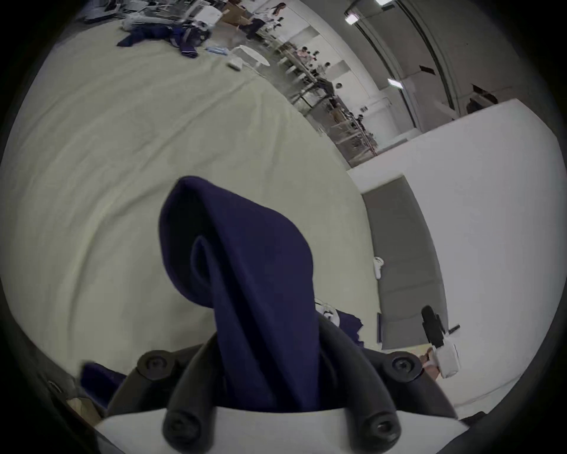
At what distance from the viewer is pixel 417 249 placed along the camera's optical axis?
0.750m

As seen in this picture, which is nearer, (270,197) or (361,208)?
(270,197)

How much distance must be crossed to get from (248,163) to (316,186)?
281 millimetres

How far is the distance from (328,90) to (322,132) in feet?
3.353

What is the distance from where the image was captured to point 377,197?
111.4 centimetres

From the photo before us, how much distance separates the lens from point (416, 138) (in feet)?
3.655

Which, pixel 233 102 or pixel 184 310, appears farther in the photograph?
pixel 233 102

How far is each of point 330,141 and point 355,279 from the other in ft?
11.425

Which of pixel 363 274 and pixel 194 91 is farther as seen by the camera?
pixel 363 274

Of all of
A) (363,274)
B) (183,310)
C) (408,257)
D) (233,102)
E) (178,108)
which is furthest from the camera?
(408,257)

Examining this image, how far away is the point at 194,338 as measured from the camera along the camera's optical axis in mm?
162

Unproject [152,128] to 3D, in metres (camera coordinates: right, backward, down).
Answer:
(-0.216, -0.187, -0.163)

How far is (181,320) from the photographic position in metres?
0.160

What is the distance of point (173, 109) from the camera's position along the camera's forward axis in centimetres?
22.3

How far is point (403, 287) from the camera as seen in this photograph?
0.725m

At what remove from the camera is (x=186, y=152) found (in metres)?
0.229

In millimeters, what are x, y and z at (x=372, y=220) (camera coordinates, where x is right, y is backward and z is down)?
(617, -1064, -47)

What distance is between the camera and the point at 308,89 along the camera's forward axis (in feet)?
7.220

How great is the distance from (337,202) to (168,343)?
0.668m

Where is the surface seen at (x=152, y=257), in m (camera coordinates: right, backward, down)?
(-0.157, -0.160, 0.035)

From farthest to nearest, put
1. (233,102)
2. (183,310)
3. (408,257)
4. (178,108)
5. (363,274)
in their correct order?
(408,257), (363,274), (233,102), (178,108), (183,310)

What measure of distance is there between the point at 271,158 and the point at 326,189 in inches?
10.91

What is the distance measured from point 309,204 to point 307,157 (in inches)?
9.06
